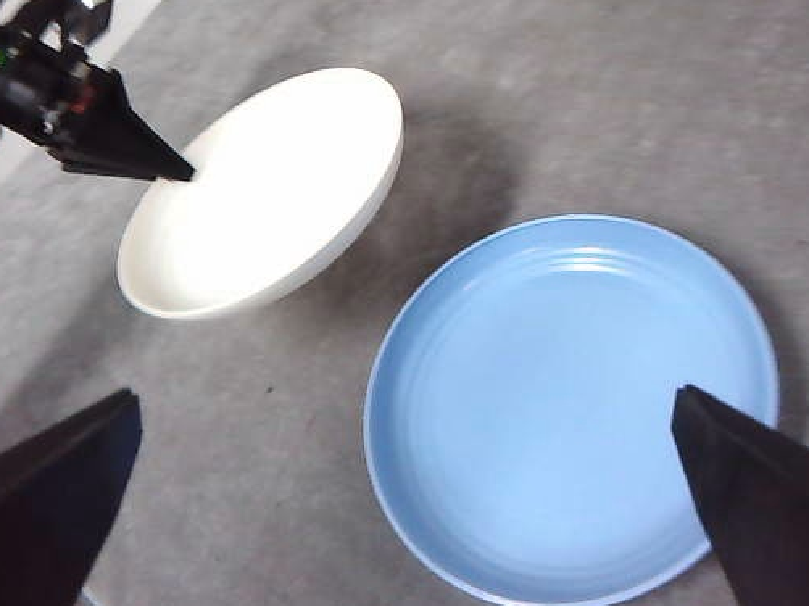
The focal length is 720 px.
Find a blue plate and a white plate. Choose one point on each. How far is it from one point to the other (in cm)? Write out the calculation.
Blue plate: pixel (571, 408), depth ≈ 35.8 cm
White plate: pixel (265, 192), depth ≈ 47.8 cm
Gap in the image plane ≈ 20.8 cm
Depth gap = 47.8 − 35.8 = 12.0 cm
Straight-line distance = √(gap in the image plane² + depth gap²) = √(20.8² + 12.0²) = 24.0 cm
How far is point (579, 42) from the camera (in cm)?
50.7
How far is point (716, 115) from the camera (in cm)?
42.4
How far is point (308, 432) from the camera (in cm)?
42.3
